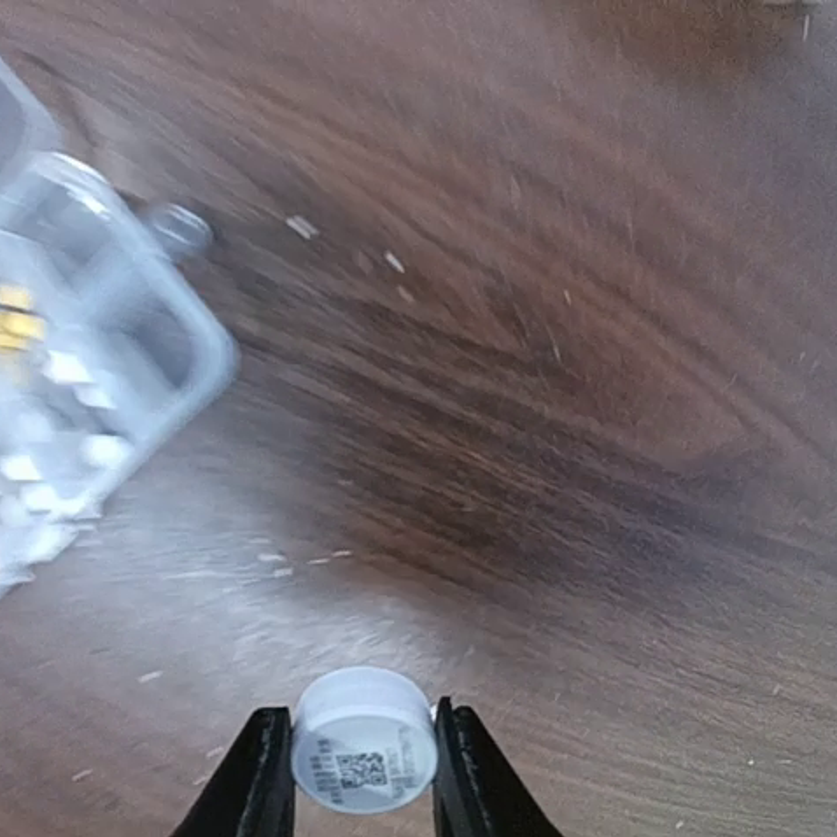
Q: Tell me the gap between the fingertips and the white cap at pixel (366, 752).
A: 0.9 cm.
